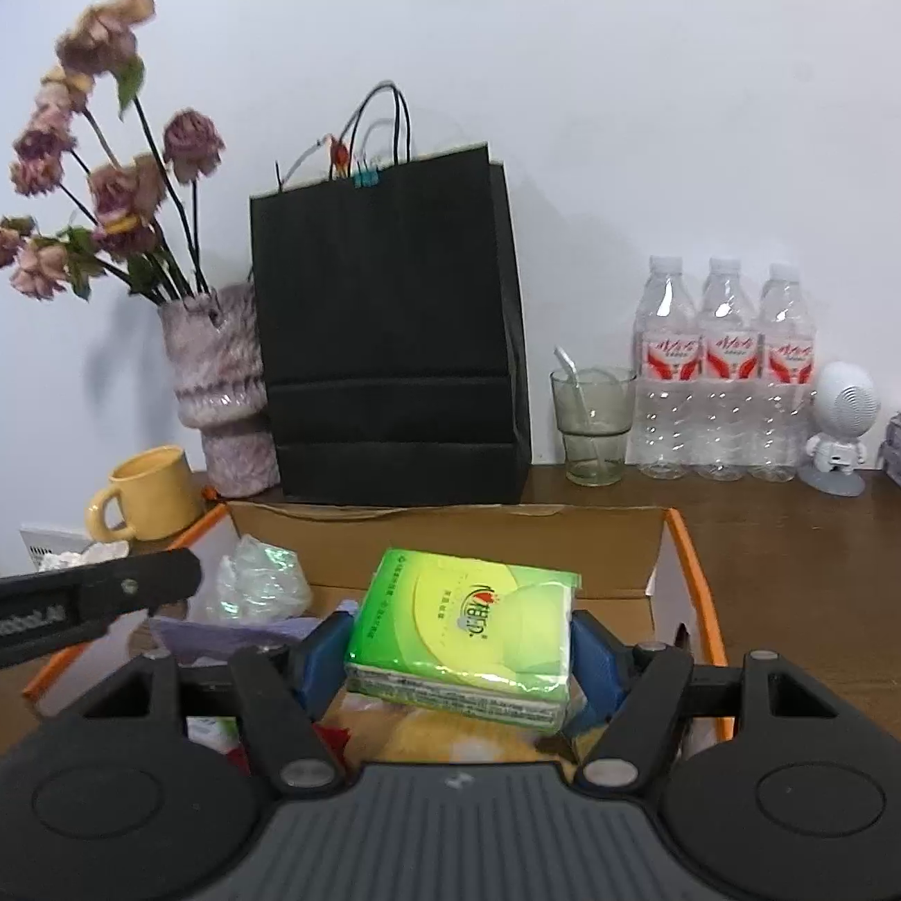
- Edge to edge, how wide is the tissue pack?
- 0.056 m
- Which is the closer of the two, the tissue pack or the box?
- The tissue pack
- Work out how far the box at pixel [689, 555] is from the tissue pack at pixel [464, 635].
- 0.176 m
